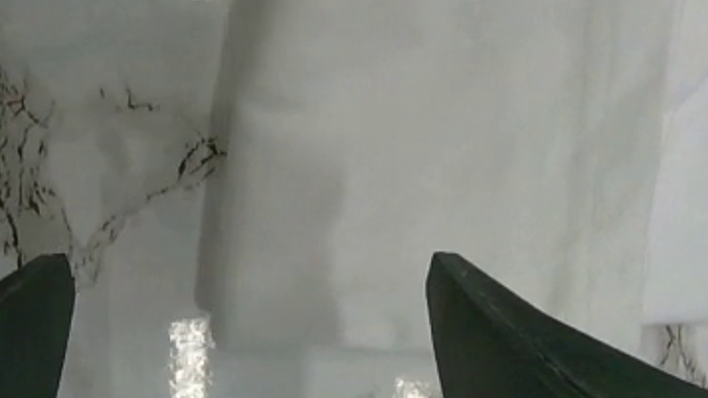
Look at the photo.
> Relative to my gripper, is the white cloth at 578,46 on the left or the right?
Right for the white cloth at 578,46.
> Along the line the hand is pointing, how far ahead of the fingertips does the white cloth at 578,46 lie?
3.1 in in the pointing direction.
